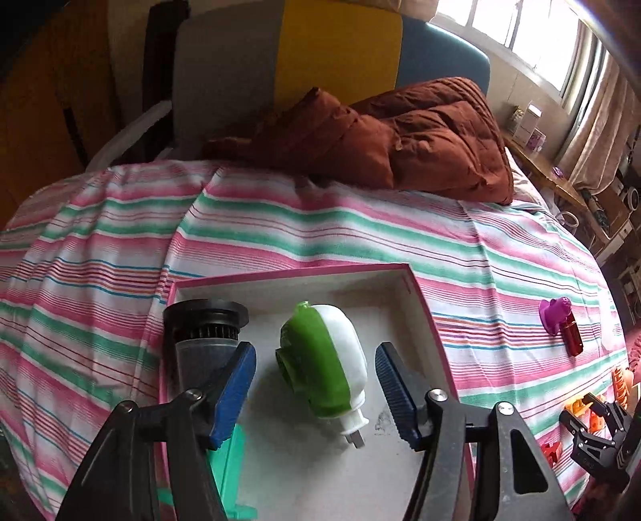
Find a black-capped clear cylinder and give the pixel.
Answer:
[204,329]

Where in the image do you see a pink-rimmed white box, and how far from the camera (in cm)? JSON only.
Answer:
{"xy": [421, 297], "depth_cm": 17.6}

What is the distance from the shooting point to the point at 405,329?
18.8cm

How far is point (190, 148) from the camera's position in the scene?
73.6 centimetres

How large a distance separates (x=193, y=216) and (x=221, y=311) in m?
0.153

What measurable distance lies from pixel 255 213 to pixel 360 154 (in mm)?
140

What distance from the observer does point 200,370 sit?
11.9cm

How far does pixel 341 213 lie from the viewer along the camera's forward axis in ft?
0.832

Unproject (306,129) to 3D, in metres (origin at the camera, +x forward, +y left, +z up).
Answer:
(0.238, 0.010, 0.167)

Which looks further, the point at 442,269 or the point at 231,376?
the point at 442,269

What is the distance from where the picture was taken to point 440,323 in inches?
7.95

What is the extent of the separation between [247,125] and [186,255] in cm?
70.3

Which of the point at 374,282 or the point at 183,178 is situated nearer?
the point at 374,282

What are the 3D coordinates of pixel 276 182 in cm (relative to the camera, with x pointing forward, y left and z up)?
(28.3, 4.8, 11.9)

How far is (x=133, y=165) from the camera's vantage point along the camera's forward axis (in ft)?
1.000

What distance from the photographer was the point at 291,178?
0.293m

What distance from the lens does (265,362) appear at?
0.167 m

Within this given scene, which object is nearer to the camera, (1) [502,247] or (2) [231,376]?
(2) [231,376]

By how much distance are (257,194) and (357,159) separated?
0.407ft
